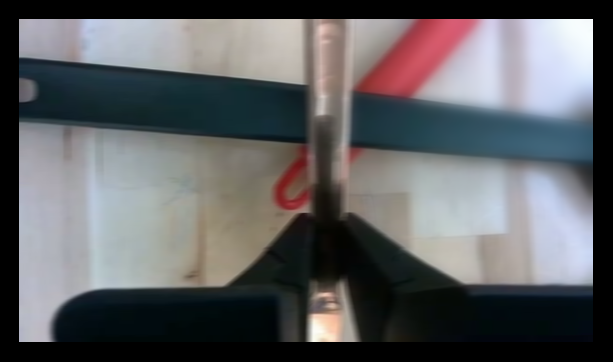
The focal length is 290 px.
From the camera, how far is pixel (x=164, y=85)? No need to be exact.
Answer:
4 in.
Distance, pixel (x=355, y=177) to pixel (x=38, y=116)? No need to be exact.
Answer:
5 in.
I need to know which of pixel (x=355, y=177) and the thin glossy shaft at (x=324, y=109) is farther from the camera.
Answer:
Pixel (x=355, y=177).
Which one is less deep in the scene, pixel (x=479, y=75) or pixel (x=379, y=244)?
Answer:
Pixel (x=379, y=244).
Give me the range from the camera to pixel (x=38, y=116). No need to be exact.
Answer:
4 in.
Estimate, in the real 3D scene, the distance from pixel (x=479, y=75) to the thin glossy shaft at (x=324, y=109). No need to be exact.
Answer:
3 in.
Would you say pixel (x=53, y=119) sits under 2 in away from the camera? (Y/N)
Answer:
N.
